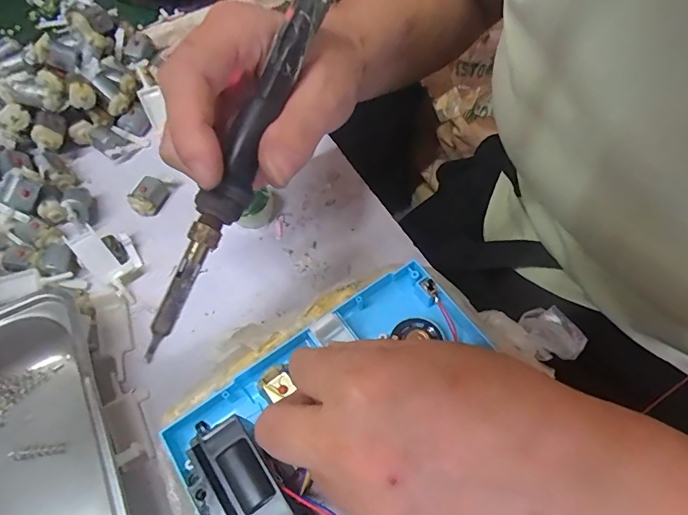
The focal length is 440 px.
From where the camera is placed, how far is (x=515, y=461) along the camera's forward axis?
138 millimetres

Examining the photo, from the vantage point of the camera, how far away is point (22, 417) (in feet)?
0.86

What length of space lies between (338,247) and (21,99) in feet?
0.85

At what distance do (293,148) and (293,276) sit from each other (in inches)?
5.15

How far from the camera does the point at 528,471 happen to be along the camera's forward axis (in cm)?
13.7

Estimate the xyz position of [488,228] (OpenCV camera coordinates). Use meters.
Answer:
(0.122, -0.023, 0.367)

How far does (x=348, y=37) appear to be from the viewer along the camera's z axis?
0.25 meters

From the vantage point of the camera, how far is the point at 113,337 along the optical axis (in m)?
0.28

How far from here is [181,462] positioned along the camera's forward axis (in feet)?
0.69

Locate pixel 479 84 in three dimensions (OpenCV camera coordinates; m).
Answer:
(0.237, -0.298, 0.780)

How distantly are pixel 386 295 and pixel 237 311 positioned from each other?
106mm

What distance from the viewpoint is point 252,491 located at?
0.566ft

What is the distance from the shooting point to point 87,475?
0.24 m

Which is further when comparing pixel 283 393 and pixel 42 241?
pixel 42 241

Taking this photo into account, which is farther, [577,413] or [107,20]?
[107,20]

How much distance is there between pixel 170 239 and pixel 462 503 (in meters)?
0.27

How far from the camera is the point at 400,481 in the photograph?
0.14 metres

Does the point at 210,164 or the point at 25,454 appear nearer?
the point at 210,164

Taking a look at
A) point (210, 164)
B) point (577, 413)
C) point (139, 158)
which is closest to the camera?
point (577, 413)

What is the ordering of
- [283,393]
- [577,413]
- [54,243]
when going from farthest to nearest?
[54,243] > [283,393] > [577,413]

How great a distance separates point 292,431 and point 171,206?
9.33 inches

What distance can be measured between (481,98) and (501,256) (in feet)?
1.87

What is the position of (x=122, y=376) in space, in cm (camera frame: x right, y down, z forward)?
(-13.6, 7.5, 27.0)
